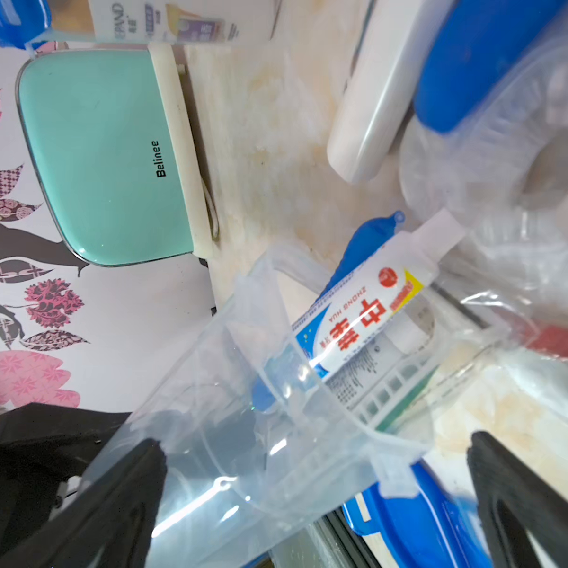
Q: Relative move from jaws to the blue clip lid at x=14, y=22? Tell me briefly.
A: Looks like 13.8 cm left, 11.8 cm up and 11.1 cm forward.
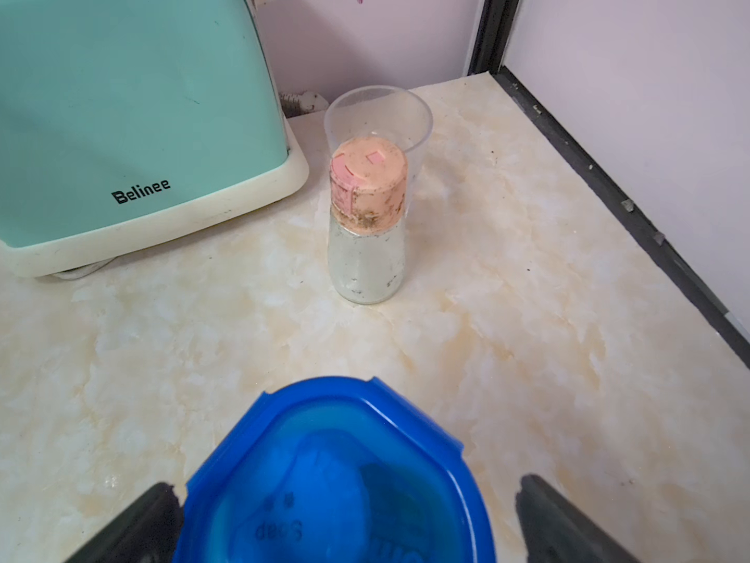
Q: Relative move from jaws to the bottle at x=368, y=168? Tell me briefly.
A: Looks like 1.1 cm right, 6.1 cm up and 15.5 cm forward.
